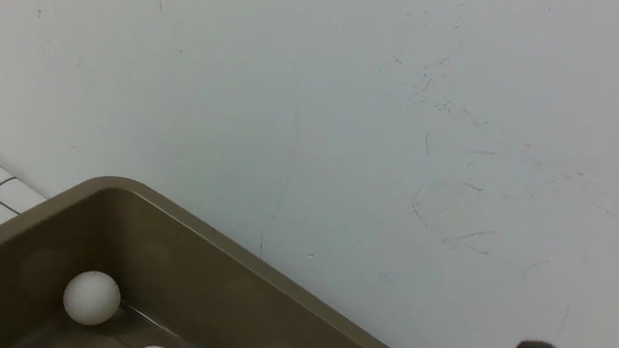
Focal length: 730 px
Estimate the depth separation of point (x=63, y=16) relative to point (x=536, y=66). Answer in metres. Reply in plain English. Just about 0.165 meters.
